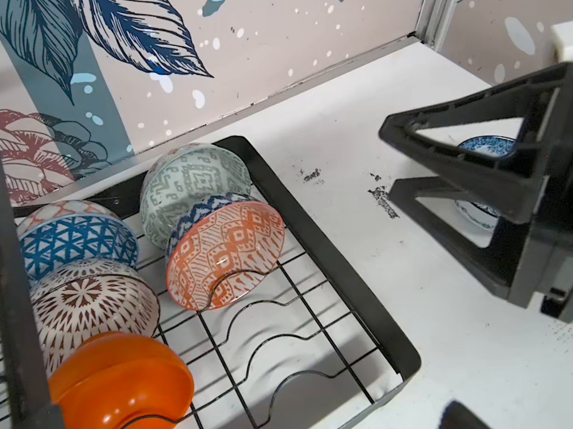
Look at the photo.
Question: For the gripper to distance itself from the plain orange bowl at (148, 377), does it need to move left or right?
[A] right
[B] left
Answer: A

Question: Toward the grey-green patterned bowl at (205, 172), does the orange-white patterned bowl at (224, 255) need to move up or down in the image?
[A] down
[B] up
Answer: B

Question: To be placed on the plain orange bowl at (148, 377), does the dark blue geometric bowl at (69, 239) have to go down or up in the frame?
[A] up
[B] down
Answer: B

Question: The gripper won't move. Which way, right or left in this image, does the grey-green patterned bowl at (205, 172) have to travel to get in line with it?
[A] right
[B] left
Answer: A

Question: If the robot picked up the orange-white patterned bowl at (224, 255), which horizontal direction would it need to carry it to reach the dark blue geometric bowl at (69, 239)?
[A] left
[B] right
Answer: A

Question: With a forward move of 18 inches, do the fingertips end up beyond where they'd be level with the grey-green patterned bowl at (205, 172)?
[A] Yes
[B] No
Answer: A

